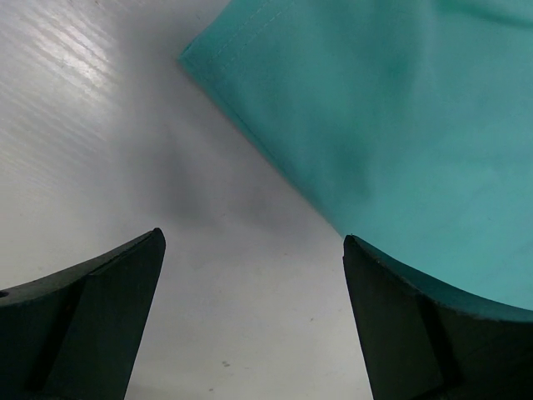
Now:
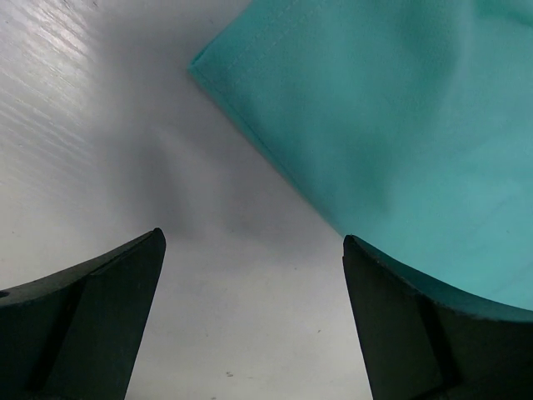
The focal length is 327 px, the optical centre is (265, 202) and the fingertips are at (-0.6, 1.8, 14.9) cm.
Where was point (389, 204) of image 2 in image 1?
[371, 194]
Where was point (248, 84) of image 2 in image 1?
[233, 73]
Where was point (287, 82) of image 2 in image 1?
[268, 73]
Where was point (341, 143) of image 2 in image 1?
[323, 134]
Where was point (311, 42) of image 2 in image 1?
[287, 35]
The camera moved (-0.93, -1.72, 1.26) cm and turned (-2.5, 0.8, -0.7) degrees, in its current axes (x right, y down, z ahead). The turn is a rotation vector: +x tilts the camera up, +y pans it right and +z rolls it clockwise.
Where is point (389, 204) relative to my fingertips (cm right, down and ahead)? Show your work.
In image 1: (371, 194)
Lens distortion: small
Without the rotation = (371, 194) rotated by (2.5, -0.8, 0.7) degrees = (366, 181)
Parallax in x = 366 - 389 = -23 px
Pixels from centre = 366 - 265 = 101 px
Depth = (focal length * move right - pixels from centre * move ahead) / parallax = (327 * (-0.93) - 101 * 1.26) / (-23) = (-304.11 - 127.26) / (-23) = -431.37 / (-23) = 18.8 cm
Right of the camera = (x - centre x) * depth / focal length = (389 - 265) * 18.8 / 327 = 7.1 cm
Down from the camera = (y - centre y) * depth / focal length = (204 - 202) * 18.8 / 327 = 0.1 cm
Offset = (right, down, depth) - fingertips = (7.1, 0.1, 18.8) - (-0.6, 1.8, 14.9) = (7.7, -1.7, 3.9) cm
Would the fingertips close on that exact spot? no
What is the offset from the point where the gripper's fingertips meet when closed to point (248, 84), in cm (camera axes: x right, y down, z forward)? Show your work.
In image 1: (233, 73)
Lens distortion: small
Without the rotation = (233, 73) rotated by (2.5, -0.8, 0.7) degrees = (229, 56)
Parallax in y = 56 - 84 = -28 px
Pixels from centre = 56 - 202 = -146 px
Depth = (focal length * move down - pixels from centre * move ahead) / parallax = (327 * (-1.72) - (-146) * 1.26) / (-28) = (-562.44 - (-183.96)) / (-28) = -378.48 / (-28) = 13.5 cm
Right of the camera = (x - centre x) * depth / focal length = (248 - 265) * 13.5 / 327 = -0.7 cm
Down from the camera = (y - centre y) * depth / focal length = (84 - 202) * 13.5 / 327 = -4.9 cm
Offset = (right, down, depth) - fingertips = (-0.7, -4.9, 13.5) - (-0.6, 1.8, 14.9) = (-0.1, -6.7, -1.4) cm
Would the fingertips close on that exact spot? no
